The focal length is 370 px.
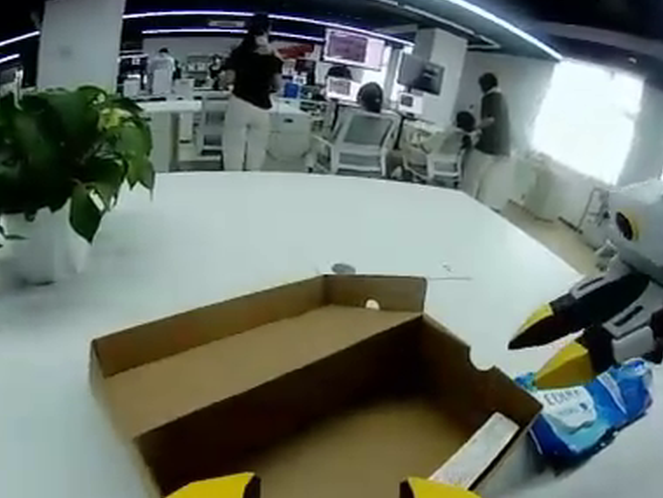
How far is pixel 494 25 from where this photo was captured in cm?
401.5

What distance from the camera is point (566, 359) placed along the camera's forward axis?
200 mm

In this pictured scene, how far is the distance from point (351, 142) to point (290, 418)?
8.500 feet

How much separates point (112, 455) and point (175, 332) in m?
0.141

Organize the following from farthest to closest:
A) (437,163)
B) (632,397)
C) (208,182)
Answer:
(437,163) → (208,182) → (632,397)

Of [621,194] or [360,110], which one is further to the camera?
[360,110]

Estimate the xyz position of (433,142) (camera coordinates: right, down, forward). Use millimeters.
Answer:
(877, -949, 3037)

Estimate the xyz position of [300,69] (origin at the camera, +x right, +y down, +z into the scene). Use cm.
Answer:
(-53.6, -327.7, 607.4)

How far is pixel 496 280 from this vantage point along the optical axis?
0.672 meters

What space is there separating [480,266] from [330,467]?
22.03 inches

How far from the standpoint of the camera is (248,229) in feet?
2.258

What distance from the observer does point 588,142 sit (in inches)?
147.26

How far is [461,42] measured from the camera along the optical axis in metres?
5.002

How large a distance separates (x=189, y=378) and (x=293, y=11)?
21.330ft

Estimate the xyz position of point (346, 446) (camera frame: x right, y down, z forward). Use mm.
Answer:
(14, 175, 295)

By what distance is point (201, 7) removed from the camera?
4780mm

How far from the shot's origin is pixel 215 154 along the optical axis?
284.6cm

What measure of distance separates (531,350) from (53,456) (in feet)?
2.022

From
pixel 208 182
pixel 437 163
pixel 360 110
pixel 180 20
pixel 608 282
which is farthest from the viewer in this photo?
pixel 180 20

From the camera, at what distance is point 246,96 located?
98.55 inches

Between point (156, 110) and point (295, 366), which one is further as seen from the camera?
point (156, 110)

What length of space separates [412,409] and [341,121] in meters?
2.529

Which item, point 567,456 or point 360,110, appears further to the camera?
point 360,110
